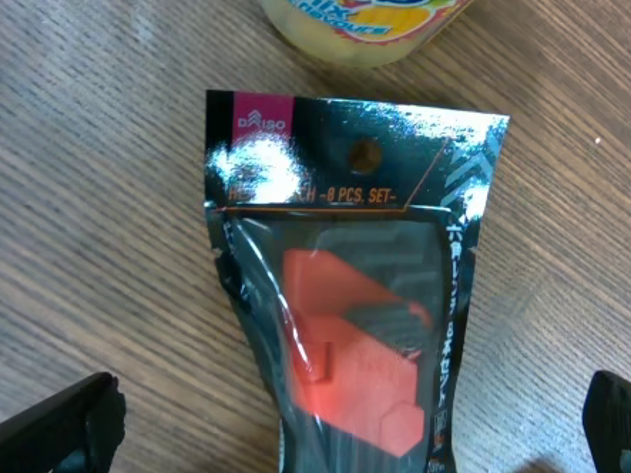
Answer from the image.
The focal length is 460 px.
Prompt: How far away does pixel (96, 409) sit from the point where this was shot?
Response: 0.091 m

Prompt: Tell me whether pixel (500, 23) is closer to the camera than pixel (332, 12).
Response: No

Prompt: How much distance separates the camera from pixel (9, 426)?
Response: 0.075 m

